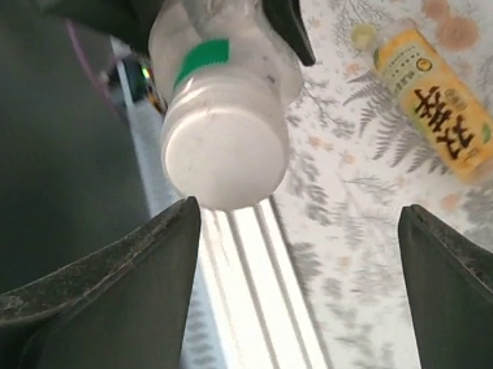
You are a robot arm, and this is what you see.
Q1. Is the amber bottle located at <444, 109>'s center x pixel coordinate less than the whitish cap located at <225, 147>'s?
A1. no

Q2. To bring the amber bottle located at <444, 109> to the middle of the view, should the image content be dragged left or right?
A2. left

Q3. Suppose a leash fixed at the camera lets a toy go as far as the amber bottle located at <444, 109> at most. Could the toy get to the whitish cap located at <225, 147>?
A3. yes

